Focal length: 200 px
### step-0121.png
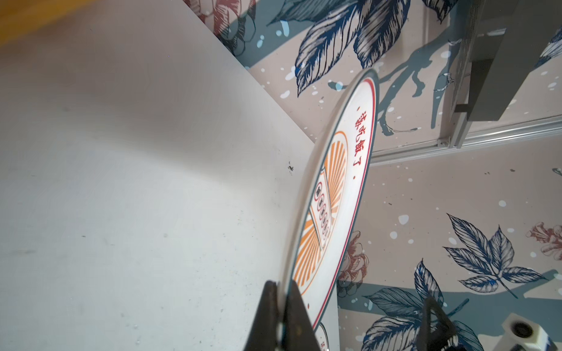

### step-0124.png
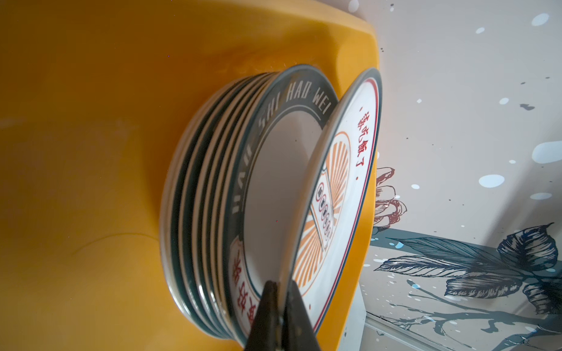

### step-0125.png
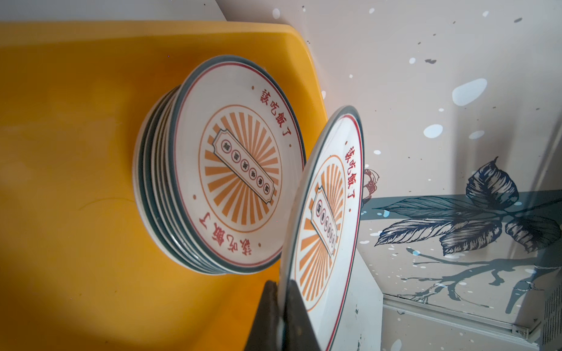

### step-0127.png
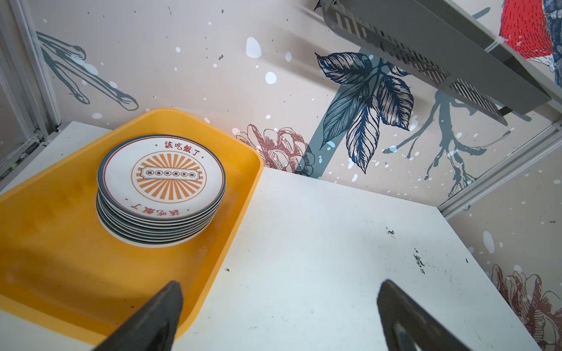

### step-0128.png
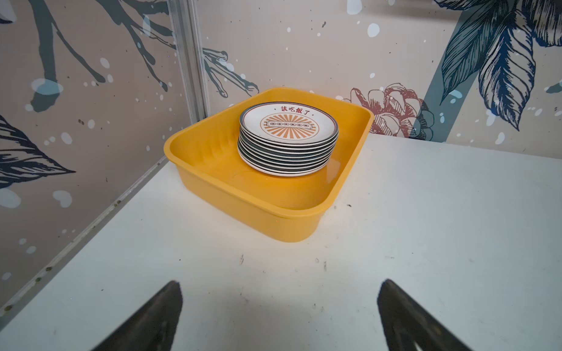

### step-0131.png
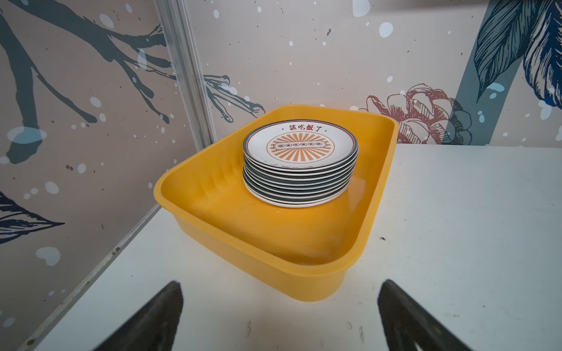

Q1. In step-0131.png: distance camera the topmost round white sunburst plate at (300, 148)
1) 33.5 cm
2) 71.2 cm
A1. 1)

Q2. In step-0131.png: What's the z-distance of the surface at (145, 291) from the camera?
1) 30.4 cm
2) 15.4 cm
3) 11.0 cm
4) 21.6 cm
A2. 4)

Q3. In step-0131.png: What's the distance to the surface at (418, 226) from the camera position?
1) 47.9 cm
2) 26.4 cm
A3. 2)

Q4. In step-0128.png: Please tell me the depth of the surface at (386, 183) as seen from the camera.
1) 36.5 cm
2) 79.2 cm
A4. 1)

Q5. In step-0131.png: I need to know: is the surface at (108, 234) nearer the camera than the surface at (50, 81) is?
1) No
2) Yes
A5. 1)

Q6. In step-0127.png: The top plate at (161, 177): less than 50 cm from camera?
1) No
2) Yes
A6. 2)

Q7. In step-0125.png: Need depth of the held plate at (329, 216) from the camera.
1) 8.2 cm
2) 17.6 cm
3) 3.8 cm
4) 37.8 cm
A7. 2)

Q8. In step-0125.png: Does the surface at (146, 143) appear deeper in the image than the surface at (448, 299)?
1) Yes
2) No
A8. 2)

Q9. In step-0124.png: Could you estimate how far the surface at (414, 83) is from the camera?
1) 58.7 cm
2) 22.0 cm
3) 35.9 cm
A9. 2)

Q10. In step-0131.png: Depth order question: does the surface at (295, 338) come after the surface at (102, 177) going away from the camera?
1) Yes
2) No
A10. 2)

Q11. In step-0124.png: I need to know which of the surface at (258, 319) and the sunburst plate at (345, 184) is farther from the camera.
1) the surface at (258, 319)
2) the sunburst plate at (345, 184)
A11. 2)

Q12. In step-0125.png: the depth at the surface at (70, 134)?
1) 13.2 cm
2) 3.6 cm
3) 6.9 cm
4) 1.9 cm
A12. 1)

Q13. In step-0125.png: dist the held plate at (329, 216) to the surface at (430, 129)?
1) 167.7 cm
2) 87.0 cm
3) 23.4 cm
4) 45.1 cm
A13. 3)

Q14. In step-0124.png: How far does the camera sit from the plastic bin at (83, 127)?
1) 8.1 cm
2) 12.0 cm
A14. 1)

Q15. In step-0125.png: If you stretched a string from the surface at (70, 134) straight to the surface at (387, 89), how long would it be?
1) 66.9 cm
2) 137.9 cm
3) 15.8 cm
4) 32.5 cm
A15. 4)

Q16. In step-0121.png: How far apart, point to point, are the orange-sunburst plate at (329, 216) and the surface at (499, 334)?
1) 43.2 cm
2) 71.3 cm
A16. 2)

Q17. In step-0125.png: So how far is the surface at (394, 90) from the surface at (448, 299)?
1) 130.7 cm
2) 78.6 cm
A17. 2)

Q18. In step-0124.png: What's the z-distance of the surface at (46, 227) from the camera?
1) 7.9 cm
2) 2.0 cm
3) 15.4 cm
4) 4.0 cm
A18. 1)

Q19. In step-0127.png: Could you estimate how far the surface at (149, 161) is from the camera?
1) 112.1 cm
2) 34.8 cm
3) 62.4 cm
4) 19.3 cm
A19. 2)

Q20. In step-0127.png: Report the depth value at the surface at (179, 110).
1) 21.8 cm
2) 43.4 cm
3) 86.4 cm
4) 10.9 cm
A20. 2)

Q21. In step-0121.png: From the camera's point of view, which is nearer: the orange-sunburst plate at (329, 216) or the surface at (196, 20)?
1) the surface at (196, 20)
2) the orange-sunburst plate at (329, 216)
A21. 2)

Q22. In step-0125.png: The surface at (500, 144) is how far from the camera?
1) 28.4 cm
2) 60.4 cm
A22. 1)

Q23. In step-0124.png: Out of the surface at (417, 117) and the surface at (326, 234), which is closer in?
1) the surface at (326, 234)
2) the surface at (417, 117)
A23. 1)

